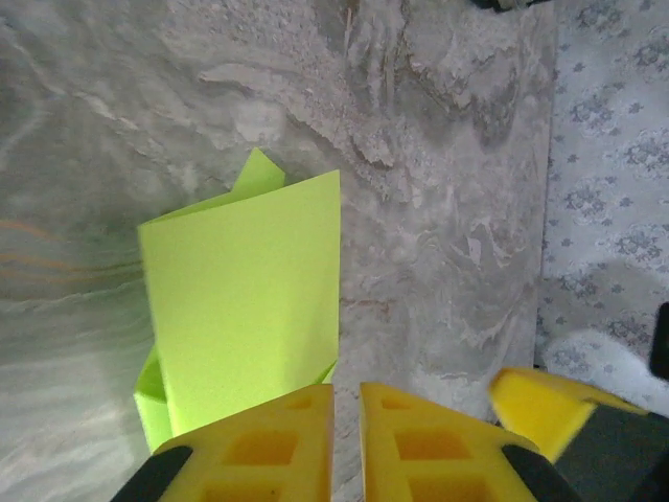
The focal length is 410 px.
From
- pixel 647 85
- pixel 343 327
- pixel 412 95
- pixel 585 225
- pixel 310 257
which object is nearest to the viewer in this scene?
pixel 310 257

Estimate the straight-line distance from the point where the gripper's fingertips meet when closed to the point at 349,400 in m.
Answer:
0.132

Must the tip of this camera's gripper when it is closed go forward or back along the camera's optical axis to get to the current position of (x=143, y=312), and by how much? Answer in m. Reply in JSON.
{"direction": "forward", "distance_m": 0.032}

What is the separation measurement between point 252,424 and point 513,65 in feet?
1.293

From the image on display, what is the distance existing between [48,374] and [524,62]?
43.6 cm

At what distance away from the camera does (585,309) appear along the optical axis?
56.4 cm

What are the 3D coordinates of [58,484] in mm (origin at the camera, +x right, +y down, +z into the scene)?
(-77, 64, 111)

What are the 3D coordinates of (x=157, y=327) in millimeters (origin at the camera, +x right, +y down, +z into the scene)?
(-48, 20, 107)

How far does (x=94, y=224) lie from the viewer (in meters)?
0.112

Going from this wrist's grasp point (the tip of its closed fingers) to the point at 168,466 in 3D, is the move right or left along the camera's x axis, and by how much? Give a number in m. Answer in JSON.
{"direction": "left", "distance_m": 0.026}

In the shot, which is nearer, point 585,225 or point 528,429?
point 528,429

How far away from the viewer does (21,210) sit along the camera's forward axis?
0.099 m

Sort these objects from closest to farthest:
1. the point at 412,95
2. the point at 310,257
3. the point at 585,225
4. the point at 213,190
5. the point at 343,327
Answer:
1. the point at 213,190
2. the point at 310,257
3. the point at 343,327
4. the point at 412,95
5. the point at 585,225

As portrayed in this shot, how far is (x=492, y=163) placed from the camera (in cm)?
34.9

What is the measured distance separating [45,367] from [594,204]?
0.603m

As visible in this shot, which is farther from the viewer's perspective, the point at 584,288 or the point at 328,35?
the point at 584,288

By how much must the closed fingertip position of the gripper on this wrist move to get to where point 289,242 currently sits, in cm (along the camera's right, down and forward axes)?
(-2.0, -3.8, 5.6)

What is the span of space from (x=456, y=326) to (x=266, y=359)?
0.212 m

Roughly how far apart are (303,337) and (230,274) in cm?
5.4

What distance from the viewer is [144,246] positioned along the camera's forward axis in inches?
3.91

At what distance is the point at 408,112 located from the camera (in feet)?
0.767

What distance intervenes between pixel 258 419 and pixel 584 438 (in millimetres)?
157

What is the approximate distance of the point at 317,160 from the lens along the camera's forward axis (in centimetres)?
17.8

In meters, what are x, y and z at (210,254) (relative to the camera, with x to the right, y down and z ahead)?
(-0.037, 0.001, 0.117)

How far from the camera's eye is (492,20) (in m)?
0.318

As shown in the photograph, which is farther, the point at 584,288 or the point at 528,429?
the point at 584,288

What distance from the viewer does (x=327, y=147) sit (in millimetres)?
183
